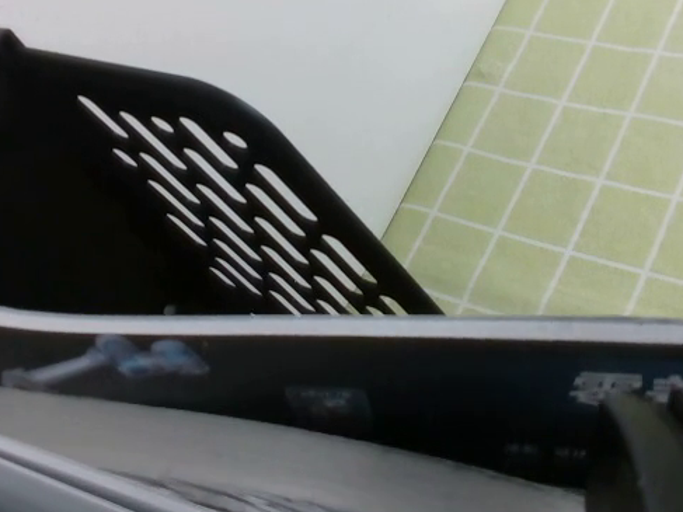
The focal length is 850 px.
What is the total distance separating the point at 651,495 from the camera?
83mm

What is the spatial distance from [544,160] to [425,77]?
0.09m

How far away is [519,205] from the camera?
0.52 meters

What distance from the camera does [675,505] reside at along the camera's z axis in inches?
3.17

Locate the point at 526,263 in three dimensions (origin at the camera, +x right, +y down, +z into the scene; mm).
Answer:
(106, 4, 492)

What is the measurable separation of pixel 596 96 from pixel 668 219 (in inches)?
4.16

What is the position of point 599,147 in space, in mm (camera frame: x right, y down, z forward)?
(157, -66, 523)

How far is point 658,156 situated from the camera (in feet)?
1.67

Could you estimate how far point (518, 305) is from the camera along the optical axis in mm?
479

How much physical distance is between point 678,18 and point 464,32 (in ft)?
0.45

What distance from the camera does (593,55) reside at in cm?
56.7

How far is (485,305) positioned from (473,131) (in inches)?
5.25

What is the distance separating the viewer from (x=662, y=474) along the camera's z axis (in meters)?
0.09

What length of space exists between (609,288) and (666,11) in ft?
0.71

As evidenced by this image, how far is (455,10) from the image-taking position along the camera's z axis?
22.18 inches

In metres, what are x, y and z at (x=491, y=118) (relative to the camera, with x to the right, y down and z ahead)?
(0.099, -0.091, 0.562)

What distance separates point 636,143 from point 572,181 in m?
0.04

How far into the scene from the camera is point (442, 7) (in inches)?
21.52
